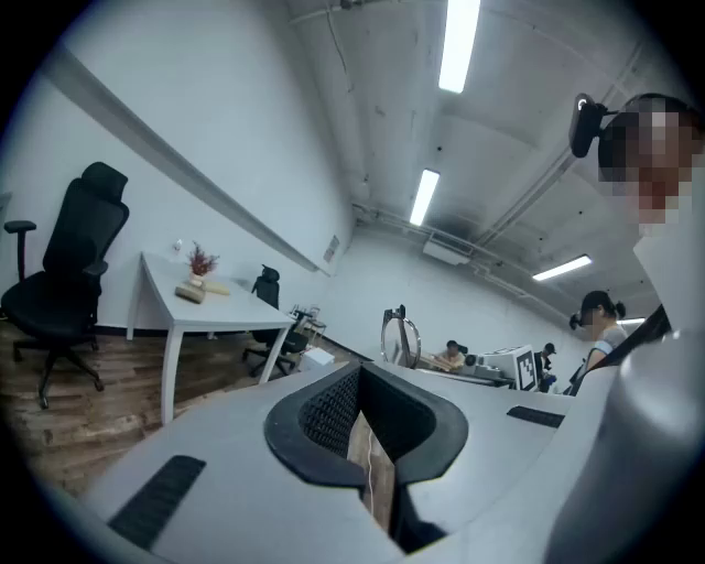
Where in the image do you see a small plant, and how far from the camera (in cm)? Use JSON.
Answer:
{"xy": [201, 261], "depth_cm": 86.9}

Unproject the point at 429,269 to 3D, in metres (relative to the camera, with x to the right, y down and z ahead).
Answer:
(1.725, -0.265, 3.710)

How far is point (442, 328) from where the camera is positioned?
335.5 cm

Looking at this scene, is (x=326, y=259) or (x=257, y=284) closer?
(x=257, y=284)

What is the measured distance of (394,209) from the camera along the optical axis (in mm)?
3385

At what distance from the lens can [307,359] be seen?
78.00 inches

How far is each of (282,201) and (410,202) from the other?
2340 millimetres

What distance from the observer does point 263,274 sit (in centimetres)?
171.3

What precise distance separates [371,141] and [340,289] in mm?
3024

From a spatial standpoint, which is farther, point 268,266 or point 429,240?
point 429,240

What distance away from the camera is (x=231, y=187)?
3.753 feet

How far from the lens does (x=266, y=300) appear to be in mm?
1730

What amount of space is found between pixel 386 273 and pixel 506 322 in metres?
3.17

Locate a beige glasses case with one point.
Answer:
(191, 292)

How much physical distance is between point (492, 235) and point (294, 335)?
12.159 ft

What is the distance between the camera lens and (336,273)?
406.4 cm

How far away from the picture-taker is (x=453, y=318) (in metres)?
3.36

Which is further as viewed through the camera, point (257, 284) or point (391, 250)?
point (391, 250)

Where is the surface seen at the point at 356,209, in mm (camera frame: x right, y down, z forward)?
(21, -1645, 3684)
